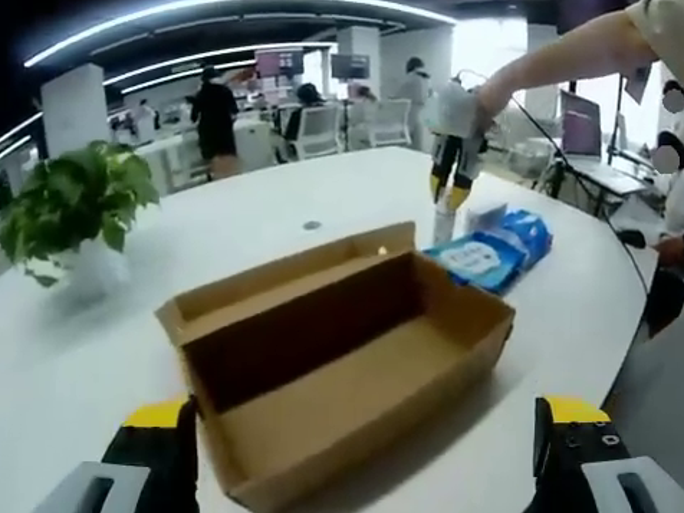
- Give the depth of the shoe box at pixel (341,365) relative to the camera.
- 0.329 meters
- How far does point (569,71) lie from the point of view of this shot?
- 0.253 meters
- Which is nearest the camera out of point (500,197) and point (154,423)?
- point (154,423)
- How far off is point (147,298) from whoever took this picture?
- 0.457 meters
- what depth is point (347,150) at
- 3.269 meters
- If you stretched a string from point (569,71) straight to the shoe box at pixel (341,365), how long would it be?
- 0.475 meters
